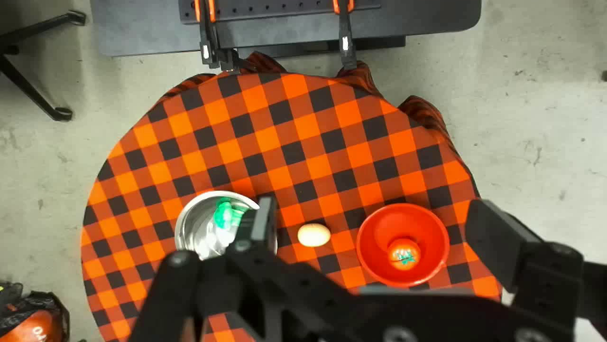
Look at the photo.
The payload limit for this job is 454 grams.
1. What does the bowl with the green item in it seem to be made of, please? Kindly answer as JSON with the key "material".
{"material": "metal"}
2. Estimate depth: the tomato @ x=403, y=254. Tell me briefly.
It's 66.2 centimetres away.
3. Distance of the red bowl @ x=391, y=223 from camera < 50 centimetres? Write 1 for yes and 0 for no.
0
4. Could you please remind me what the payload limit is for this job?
The payload limit is 454 grams.
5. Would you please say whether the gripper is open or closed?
The gripper is open.
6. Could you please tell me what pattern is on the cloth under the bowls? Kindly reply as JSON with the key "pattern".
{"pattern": "checkered"}
